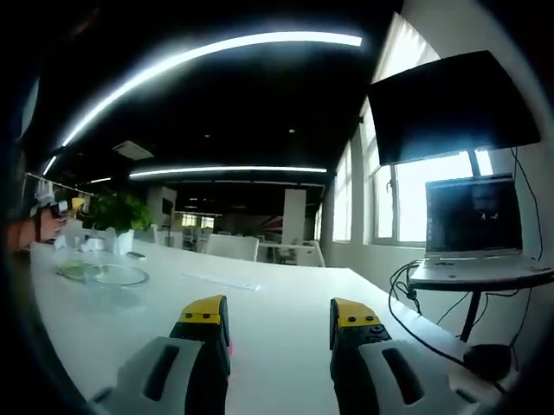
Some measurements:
Question: How far is the surface at (295, 293) located from the surface at (339, 255) in feet?
Answer: Roughly 9.3 feet

Question: Quick one: depth of the surface at (421, 184) in feet?
Answer: Roughly 3.4 feet

Question: What is the distance between the surface at (428, 232) and the surface at (381, 220), measured point to point in feet?
Answer: Roughly 5.1 feet

Question: Distance of the surface at (343, 61) relative to the surface at (421, 184) in feet?
Answer: Roughly 5.3 feet

Question: Please tell me the depth of the surface at (343, 61) as seen from the camera. Answer in feet.
Answer: Roughly 4.8 feet

Question: What's the camera depth reading for the surface at (428, 232) in feet?
Answer: Roughly 1.4 feet

Question: Could you estimate how far the surface at (295, 293) is from the camera in feet?
Answer: Roughly 1.8 feet

Question: At what distance from the camera does the surface at (339, 255) appear in feet?
Answer: Roughly 10.4 feet

